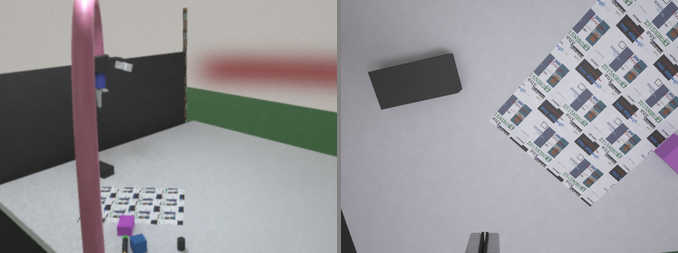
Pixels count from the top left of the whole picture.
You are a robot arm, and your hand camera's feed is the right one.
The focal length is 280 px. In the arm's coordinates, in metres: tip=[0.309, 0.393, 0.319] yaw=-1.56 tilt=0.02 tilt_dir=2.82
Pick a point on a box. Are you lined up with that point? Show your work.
Box: at (416, 81)
Going straight down, the gripper lands at: (503, 105)
Gap right in the picture ≈ -0.109 m
Gap up in the picture ≈ 0.036 m
Picture right, in the arm's axes = (cos(yaw), sin(yaw)) = (cos(-1.56), sin(-1.56)) = (0.011, -1.000)
Picture up, in the arm's axes = (-sin(yaw), cos(yaw)) = (1.000, 0.011)
Move = gap right * picture right + gap up * picture up = -0.109 * (0.011, -1.000) + 0.036 * (1.000, 0.011) = (0.035, 0.109) m
New position = tip + move = (0.309, 0.393) + (0.035, 0.109) = (0.344, 0.502) m
Length of the move = sqrt(0.035^2 + 0.109^2) = 0.114 m
Lined up (within 0.02 m)? 0.114 >= 0.02, so no
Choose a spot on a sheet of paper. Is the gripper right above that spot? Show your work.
Sheet of paper: at (600, 96)
Going straight down, the gripper lands at: (503, 105)
Gap right in the picture ≈ 0.135 m
Gap up in the picture ≈ 0.016 m
Picture right, in the arm's axes = (cos(yaw), sin(yaw)) = (cos(-1.56), sin(-1.56)) = (0.011, -1.000)
Picture up, in the arm's axes = (-sin(yaw), cos(yaw)) = (1.000, 0.011)
Move = gap right * picture right + gap up * picture up = 0.135 * (0.011, -1.000) + 0.016 * (1.000, 0.011) = (0.017, -0.135) m
New position = tip + move = (0.309, 0.393) + (0.017, -0.135) = (0.326, 0.258) m
Length of the move = sqrt(0.017^2 + (-0.135)^2) = 0.136 m
Lined up (within 0.02 m)? 0.136 >= 0.02, so no
